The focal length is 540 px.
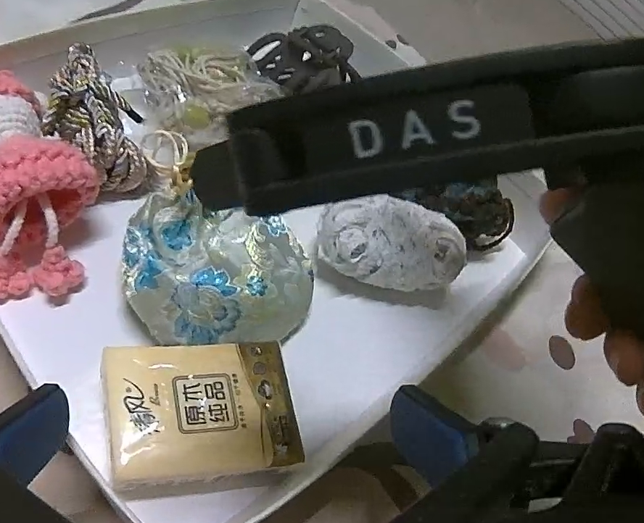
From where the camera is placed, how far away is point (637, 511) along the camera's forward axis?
6.5 cm

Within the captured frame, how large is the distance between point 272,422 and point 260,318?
0.164 ft

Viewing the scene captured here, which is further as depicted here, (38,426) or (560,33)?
(560,33)

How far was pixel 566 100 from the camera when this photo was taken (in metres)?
0.081

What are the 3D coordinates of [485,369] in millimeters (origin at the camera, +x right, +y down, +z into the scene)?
(96, 61, 300)

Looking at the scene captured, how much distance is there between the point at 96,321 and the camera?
22.6 centimetres

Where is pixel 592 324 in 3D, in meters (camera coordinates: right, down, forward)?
(0.078, 0.017, 0.139)

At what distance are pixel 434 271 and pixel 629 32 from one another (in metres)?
0.965

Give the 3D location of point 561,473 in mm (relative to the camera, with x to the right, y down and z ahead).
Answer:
(47, 39, 89)

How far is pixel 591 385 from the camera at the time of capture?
328 millimetres

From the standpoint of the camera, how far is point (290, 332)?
0.262 meters

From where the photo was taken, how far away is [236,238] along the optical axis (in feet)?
0.802

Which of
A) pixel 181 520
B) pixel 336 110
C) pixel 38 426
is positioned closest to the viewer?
pixel 336 110

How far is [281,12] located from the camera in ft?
1.333

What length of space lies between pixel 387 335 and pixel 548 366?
0.121 metres

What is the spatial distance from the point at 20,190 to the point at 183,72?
14.1 centimetres

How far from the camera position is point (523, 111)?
0.083 meters

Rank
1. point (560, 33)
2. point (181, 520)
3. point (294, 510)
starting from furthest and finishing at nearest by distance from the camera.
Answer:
point (560, 33), point (294, 510), point (181, 520)

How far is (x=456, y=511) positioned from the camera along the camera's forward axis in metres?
0.072

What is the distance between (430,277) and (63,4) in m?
0.341

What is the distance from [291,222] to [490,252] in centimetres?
14.0

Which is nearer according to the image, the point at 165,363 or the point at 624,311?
the point at 624,311

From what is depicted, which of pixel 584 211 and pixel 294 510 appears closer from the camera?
pixel 584 211
